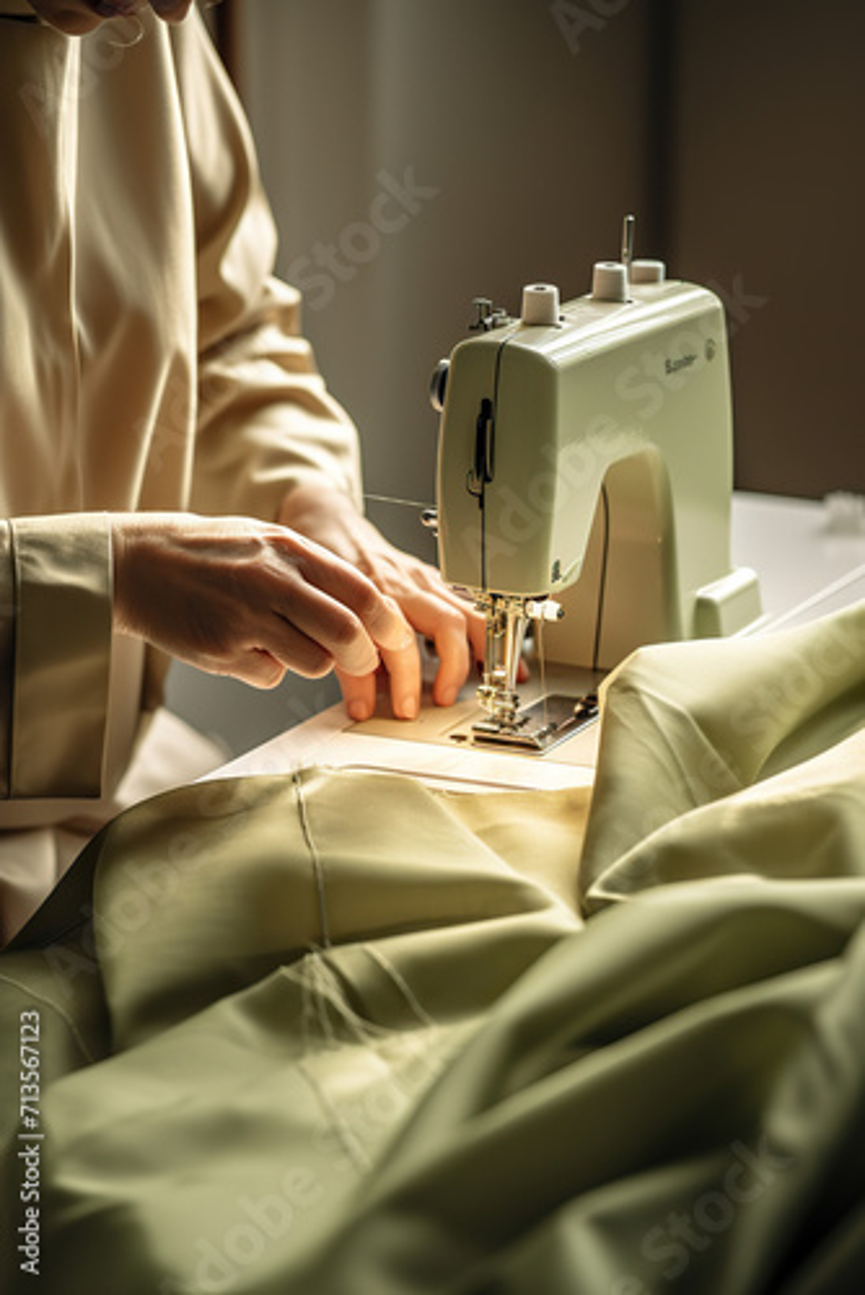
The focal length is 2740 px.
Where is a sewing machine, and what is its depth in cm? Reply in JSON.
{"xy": [589, 483], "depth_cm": 140.8}
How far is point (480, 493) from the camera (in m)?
1.370
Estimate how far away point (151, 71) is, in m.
1.529
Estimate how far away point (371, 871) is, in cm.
115.8
